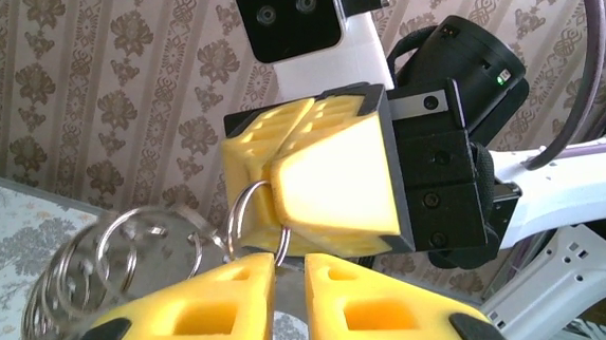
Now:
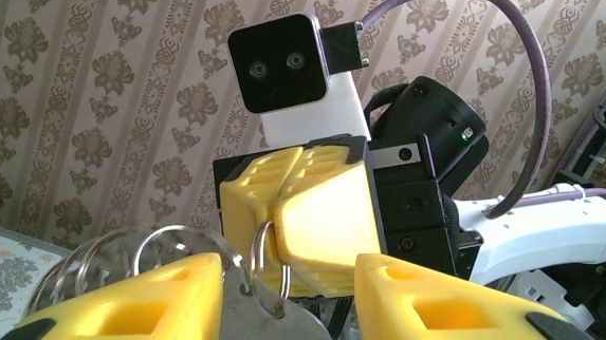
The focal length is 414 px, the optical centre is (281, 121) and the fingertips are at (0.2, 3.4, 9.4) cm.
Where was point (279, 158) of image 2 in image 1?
[287, 112]
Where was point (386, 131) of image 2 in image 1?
[411, 78]
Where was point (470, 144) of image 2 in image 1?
[506, 88]
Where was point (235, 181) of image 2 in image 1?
[236, 137]
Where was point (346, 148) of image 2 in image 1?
[360, 98]
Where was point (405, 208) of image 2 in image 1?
[430, 162]
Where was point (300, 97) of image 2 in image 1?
[313, 44]
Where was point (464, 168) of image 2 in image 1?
[500, 116]
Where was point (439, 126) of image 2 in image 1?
[471, 70]
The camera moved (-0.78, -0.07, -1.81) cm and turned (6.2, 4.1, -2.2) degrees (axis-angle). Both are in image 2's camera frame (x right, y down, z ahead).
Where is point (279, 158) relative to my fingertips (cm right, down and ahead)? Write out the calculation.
Match in image 1: (287, 112)
Lens distortion: small
Corrected for the turn = (287, 112) rotated by (-6.2, -4.1, 2.2) degrees = (257, 157)
Disparity in x = 257 − 279 = -22 px
Pixels from centre = 257 − 281 = -24 px
Depth = (focal length × move right − pixels from centre × move ahead) / disparity = (414 × (-0.78) − (-24) × (-1.81)) / (-22) = (-322.92 − 43.44) / (-22) = -366.36 / (-22) = 16.7 cm
Right of the camera = (x − centre x) × depth / focal length = (279 − 281) × 16.7 / 414 = -0.1 cm
Down from the camera = (y − centre y) × depth / focal length = (158 − 121) × 16.7 / 414 = 1.5 cm
Offset = (right, down, depth) − fingertips = (-0.1, 1.5, 16.7) − (0.2, 3.4, 9.4) = (-0.3, -1.9, 7.3) cm
Between the fingers? no
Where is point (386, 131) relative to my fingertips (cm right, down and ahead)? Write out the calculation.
Match in image 1: (411, 78)
Lens distortion: small
Corrected for the turn = (411, 78) rotated by (-6.2, -4.1, 2.2) degrees = (379, 128)
Disparity in x = 379 − 386 = -7 px, too small to triangulate
Depth ≈ 25.6 cm
Right of the camera = (x − centre x) × depth / focal length = (386 − 281) × 25.6 / 414 = 6.5 cm
Down from the camera = (y − centre y) × depth / focal length = (131 − 121) × 25.6 / 414 = 0.6 cm
Offset = (right, down, depth) − fingertips = (6.5, 0.6, 25.6) − (0.2, 3.4, 9.4) = (6.3, -2.8, 16.2) cm
Between the fingers? no
